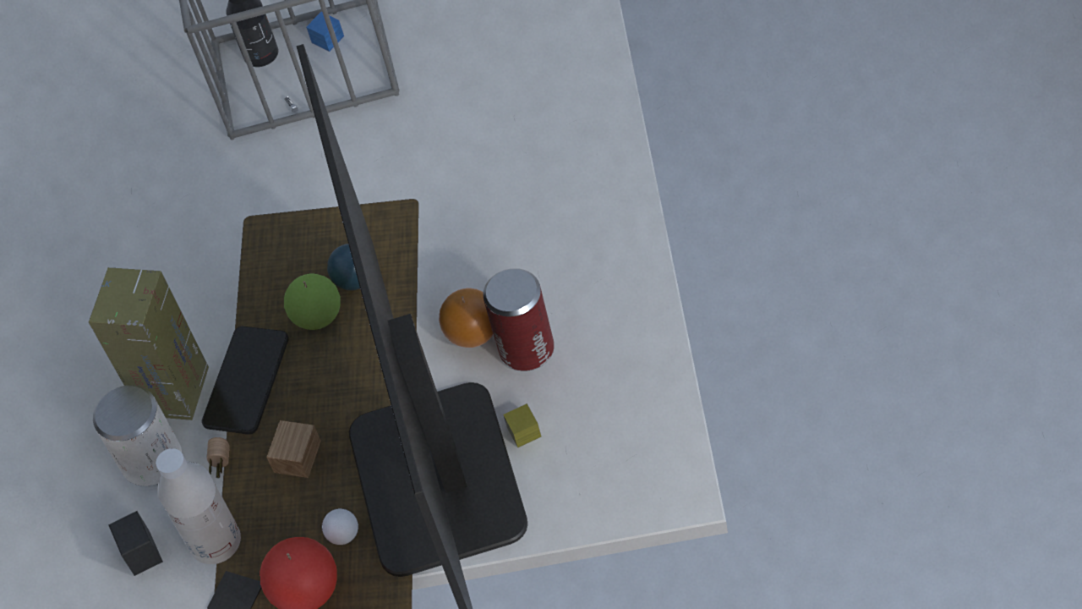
Quick check: width of the bottle seen at (196, 508)?
0.06 m
dist the bottle seen at (196, 508) to the can seen at (133, 432)?
0.14 m
What is the distance between the block seen at (135, 543) and the ball seen at (340, 526), measured point to point?
0.23 m
